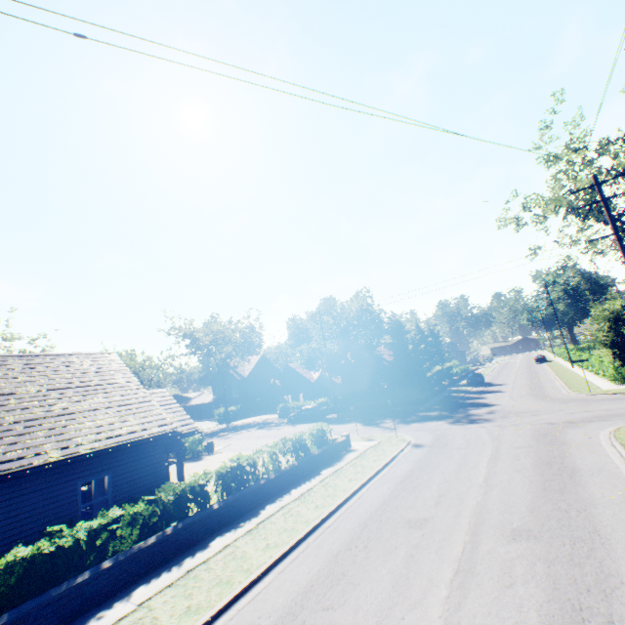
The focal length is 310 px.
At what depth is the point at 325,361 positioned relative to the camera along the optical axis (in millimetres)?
37906

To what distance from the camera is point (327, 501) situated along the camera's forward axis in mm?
11641

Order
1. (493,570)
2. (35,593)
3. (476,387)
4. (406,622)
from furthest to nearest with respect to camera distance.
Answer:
1. (476,387)
2. (35,593)
3. (493,570)
4. (406,622)

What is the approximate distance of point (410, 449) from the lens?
17.0 m

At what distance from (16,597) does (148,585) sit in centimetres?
312

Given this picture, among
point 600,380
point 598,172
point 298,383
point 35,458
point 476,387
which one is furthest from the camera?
point 298,383

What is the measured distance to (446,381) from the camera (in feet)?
153

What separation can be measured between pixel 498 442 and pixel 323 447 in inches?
347

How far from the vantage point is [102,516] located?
914cm

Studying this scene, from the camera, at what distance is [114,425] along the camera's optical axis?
1234 cm

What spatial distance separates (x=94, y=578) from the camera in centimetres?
792

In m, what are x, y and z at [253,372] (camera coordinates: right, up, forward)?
(-11.79, -11.98, 62.34)

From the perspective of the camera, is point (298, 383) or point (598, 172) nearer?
point (598, 172)

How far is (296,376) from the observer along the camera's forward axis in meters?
53.7

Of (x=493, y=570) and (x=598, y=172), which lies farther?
(x=598, y=172)

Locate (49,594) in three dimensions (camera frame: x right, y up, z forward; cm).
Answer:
(-610, -653, 725)

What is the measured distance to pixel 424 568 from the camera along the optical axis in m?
7.14

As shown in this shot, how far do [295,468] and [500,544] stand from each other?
9.26 m

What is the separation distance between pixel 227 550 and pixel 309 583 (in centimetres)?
324

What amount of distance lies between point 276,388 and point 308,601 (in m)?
48.6

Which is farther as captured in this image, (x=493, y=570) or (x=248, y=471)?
(x=248, y=471)

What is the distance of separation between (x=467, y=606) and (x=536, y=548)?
2597mm

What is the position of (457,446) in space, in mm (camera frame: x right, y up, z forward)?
(7421, -6872, 15992)
